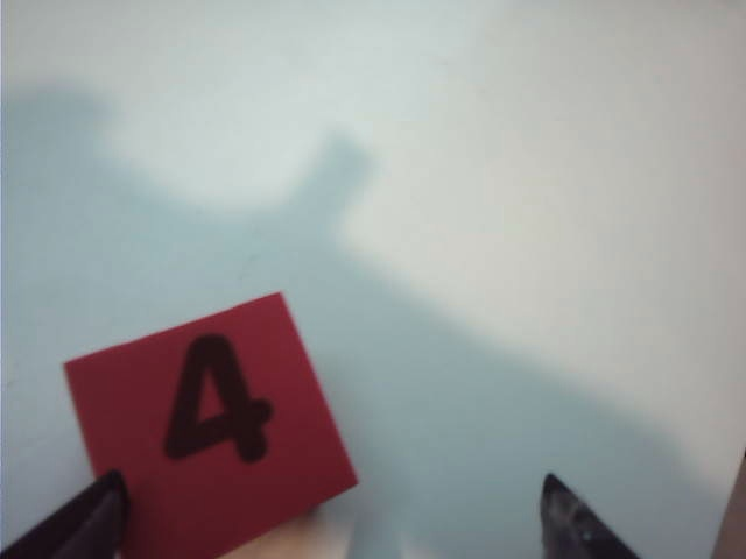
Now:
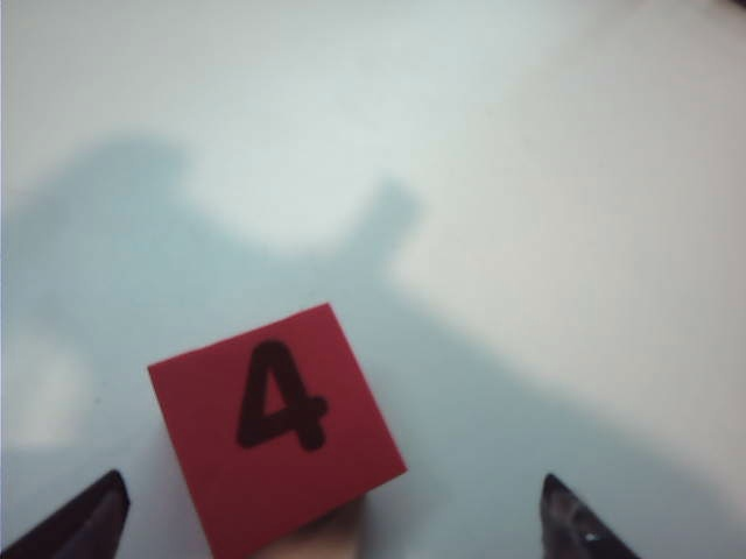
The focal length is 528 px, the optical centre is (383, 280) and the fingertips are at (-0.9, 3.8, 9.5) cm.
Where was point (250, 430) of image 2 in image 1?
[180, 439]
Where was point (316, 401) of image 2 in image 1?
[259, 405]
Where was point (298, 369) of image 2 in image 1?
[239, 367]
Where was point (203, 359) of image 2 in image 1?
[129, 356]
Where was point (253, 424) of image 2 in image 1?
[185, 433]
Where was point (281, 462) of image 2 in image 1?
[216, 476]
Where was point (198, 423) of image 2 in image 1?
[121, 431]
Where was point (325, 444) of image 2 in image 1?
[267, 454]
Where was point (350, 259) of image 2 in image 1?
[296, 226]
